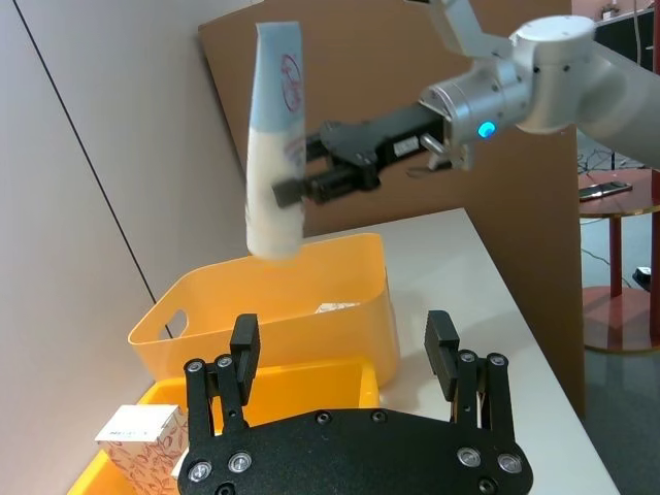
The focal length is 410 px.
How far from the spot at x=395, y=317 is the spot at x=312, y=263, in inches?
5.6
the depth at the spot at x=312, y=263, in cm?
58.5
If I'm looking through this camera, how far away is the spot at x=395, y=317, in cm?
58.2
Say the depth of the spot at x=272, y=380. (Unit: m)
0.408
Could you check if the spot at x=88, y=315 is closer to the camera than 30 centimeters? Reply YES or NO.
NO
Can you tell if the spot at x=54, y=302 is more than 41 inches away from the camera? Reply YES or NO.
NO
